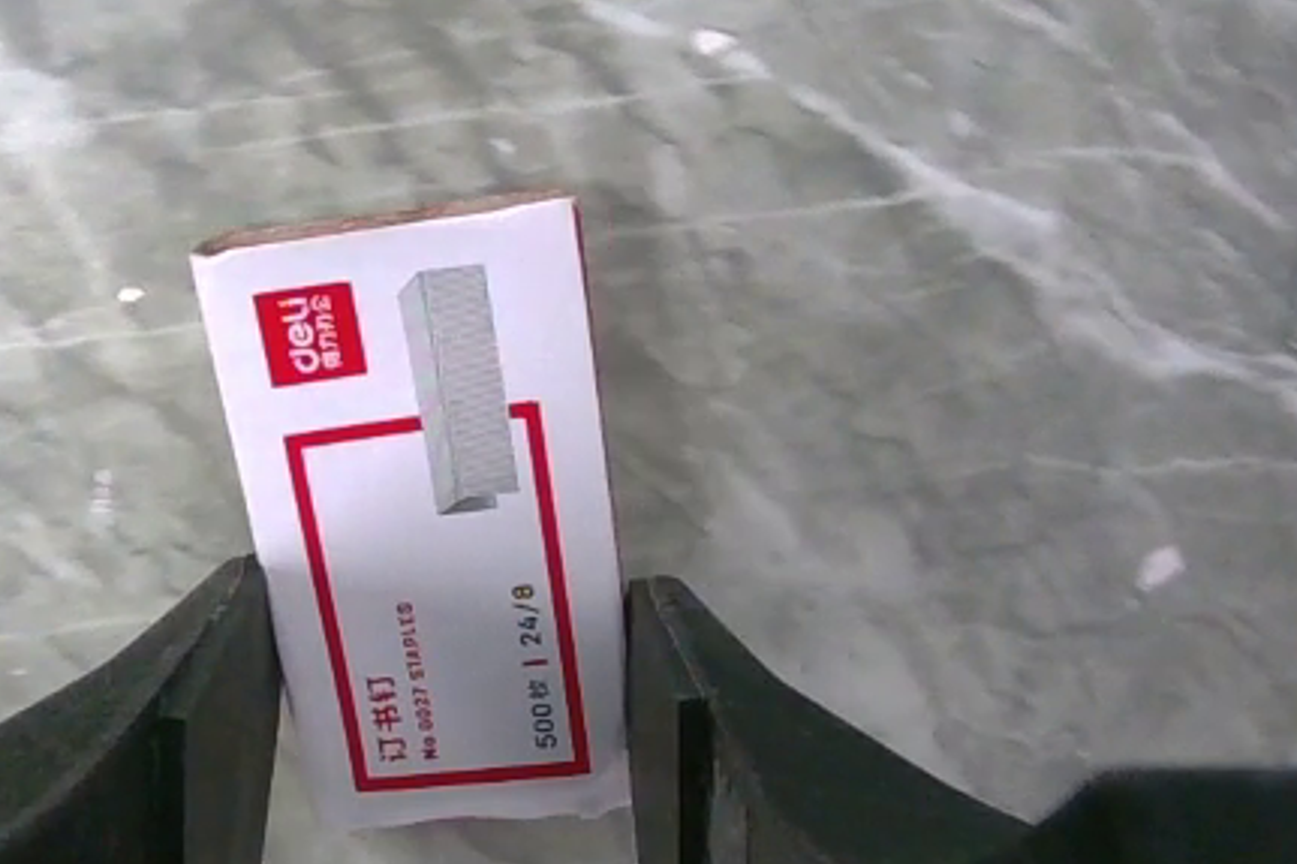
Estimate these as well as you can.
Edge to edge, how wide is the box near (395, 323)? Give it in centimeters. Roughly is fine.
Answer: 4 centimeters.
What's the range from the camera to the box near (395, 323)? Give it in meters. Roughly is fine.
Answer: 0.13 meters.
